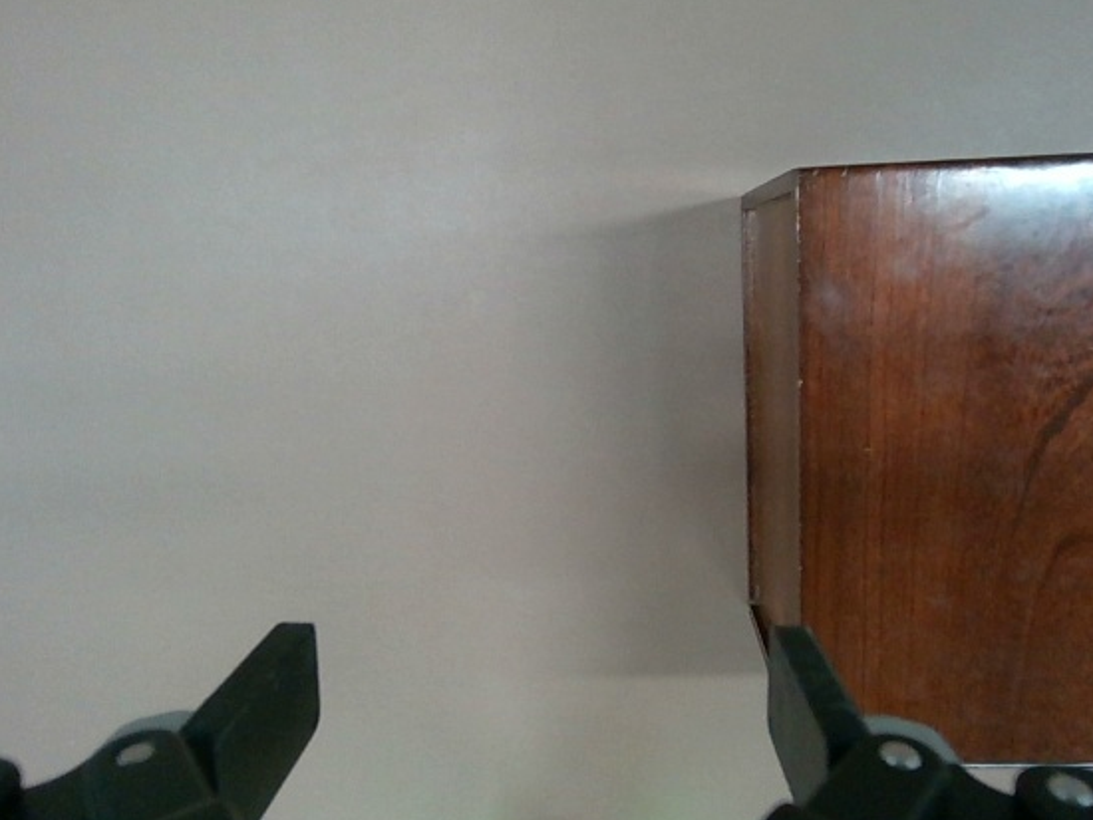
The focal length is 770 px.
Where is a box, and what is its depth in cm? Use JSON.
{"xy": [1002, 449], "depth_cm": 41.4}
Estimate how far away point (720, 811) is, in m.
0.690
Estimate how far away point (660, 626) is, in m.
0.666
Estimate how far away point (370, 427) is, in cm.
65.4
